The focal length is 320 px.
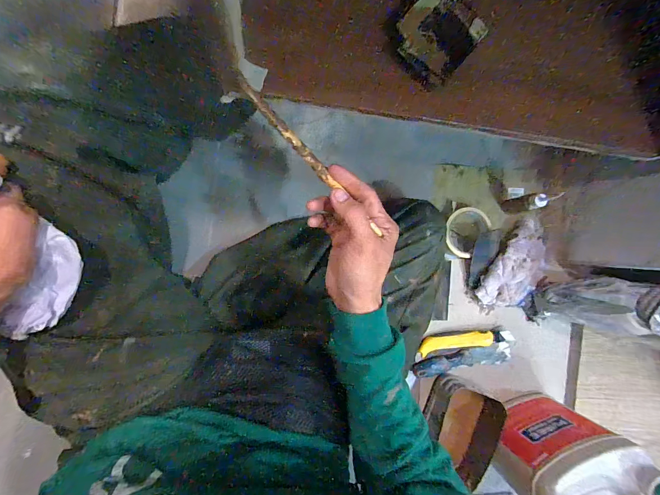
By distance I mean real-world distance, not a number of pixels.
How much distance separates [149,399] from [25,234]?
23.7 cm

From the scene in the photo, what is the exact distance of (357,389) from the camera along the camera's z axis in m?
0.372

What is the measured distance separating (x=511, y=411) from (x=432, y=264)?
0.368m

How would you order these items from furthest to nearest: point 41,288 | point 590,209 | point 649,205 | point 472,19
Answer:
point 590,209
point 649,205
point 472,19
point 41,288

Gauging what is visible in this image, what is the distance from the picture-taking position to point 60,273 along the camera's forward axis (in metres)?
0.237

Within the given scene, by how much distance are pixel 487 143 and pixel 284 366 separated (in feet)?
1.769

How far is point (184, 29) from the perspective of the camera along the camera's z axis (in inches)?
14.64

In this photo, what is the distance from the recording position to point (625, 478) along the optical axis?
1.464 ft

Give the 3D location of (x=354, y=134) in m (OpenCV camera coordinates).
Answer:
(0.045, -0.211, 0.605)

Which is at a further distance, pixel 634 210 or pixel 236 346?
pixel 634 210

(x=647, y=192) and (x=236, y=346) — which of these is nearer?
(x=236, y=346)

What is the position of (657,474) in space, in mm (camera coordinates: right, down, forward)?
(460, 320, 443)

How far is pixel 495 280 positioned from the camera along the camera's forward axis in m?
0.602

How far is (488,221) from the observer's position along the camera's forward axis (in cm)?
62.3

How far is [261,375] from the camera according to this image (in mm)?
392

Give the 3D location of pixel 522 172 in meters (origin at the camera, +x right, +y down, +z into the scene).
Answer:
(0.375, -0.146, 0.629)

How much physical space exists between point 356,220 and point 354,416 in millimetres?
227

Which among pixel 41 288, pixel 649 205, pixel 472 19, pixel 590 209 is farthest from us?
pixel 590 209

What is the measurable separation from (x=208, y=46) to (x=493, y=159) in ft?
1.715

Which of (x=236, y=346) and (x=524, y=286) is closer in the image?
(x=236, y=346)

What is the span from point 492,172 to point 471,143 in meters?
0.076

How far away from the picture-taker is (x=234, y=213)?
583mm

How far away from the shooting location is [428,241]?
486 mm
